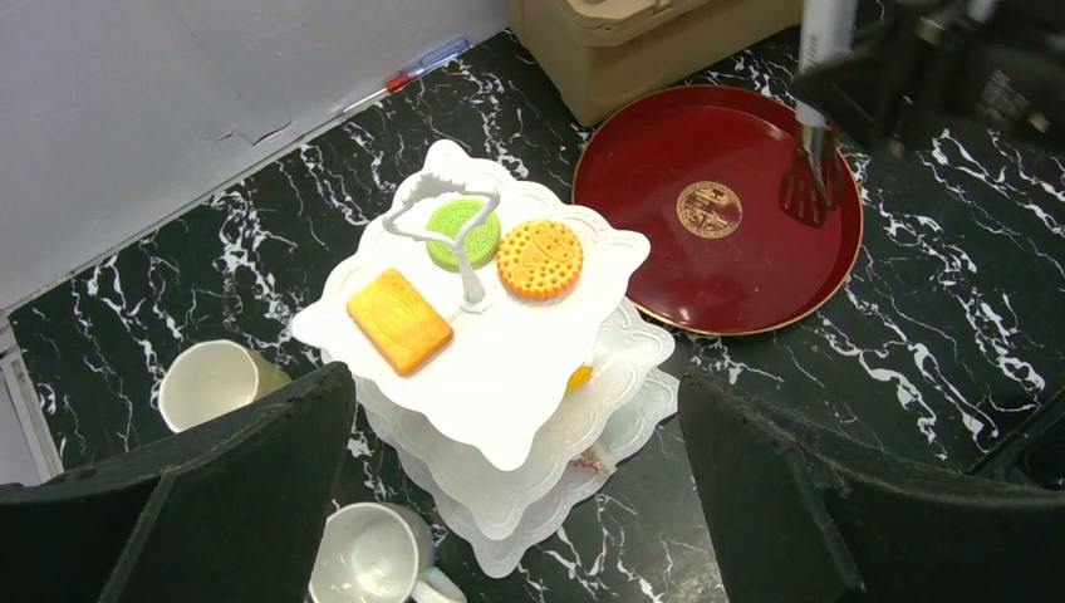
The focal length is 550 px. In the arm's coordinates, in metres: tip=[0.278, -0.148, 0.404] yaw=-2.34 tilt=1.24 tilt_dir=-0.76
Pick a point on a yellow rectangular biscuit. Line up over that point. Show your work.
Yellow rectangular biscuit: pixel (393, 314)
Spot straight below the gripper: (524, 432)
Error right in the picture ≈ -0.070 m
Error up in the picture ≈ 0.063 m
Picture right, in the arm's axes = (cos(yaw), sin(yaw)) = (cos(-2.34), sin(-2.34)) = (-0.696, -0.718)
Picture up, in the arm's axes = (-sin(yaw), cos(yaw)) = (0.718, -0.696)
Move = error right × picture right + error up × picture up = -0.070 × (-0.696, -0.718) + 0.063 × (0.718, -0.696) = (0.094, 0.006) m
Target = tip + move = (0.278, -0.148) + (0.094, 0.006) = (0.372, -0.142) m
Length of the move = √(0.094² + 0.006²) = 0.094 m
Lined up already (within 0.02 m)? 0.094 ≥ 0.02, so no
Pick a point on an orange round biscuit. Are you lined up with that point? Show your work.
Orange round biscuit: pixel (541, 254)
Spot straight below the gripper: (524, 432)
Error right in the picture ≈ 0.009 m
Error up in the picture ≈ 0.095 m
Picture right, in the arm's axes = (cos(yaw), sin(yaw)) = (cos(-2.34), sin(-2.34)) = (-0.696, -0.718)
Picture up, in the arm's axes = (-sin(yaw), cos(yaw)) = (0.718, -0.696)
Move = error right × picture right + error up × picture up = 0.009 × (-0.696, -0.718) + 0.095 × (0.718, -0.696) = (0.062, -0.073) m
Target = tip + move = (0.278, -0.148) + (0.062, -0.073) = (0.340, -0.221) m
Length of the move = √(0.062² + (-0.073)²) = 0.096 m
Lined up (within 0.02 m)? 0.096 ≥ 0.02, so no
